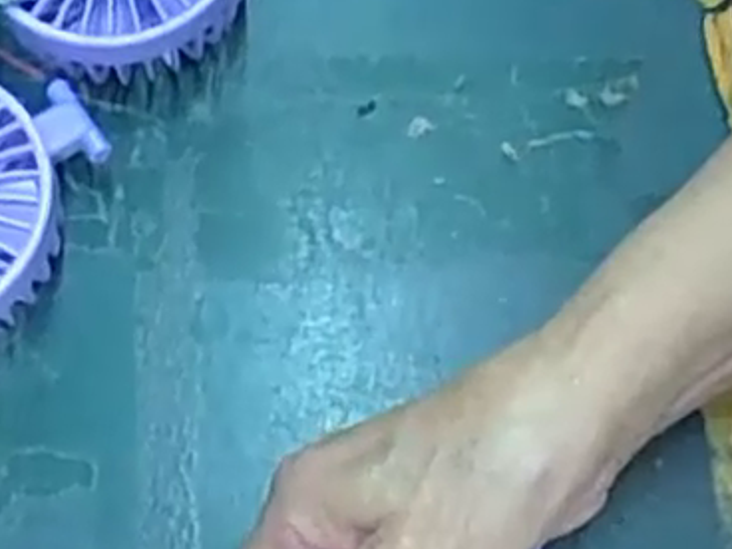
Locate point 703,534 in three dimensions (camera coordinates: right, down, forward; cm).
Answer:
(9.8, 7.6, 39.0)

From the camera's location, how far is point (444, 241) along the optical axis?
0.412m

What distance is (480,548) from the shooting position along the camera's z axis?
1.011 ft

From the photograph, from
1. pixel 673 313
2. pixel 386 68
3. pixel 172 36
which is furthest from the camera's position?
pixel 386 68

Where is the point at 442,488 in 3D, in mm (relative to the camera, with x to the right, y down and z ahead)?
(18, 50, 309)

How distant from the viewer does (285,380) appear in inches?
15.54

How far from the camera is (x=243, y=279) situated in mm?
405

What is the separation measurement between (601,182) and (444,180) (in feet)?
0.169

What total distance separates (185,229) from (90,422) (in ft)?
0.225

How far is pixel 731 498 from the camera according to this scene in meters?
0.391

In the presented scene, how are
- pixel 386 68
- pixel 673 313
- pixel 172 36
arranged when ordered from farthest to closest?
1. pixel 386 68
2. pixel 172 36
3. pixel 673 313

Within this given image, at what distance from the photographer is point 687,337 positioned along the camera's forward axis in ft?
1.058

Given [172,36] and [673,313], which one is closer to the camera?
[673,313]

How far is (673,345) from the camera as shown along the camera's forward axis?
320mm

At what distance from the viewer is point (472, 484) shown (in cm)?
30.8

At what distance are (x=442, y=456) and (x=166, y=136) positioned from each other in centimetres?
16.3

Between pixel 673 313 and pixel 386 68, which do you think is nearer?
pixel 673 313

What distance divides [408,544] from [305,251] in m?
0.126

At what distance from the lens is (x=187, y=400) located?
15.45 inches

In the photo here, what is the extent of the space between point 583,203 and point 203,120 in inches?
5.05

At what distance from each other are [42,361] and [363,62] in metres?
0.148

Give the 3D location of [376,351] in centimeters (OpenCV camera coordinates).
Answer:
(0.3, 2.3, 39.9)
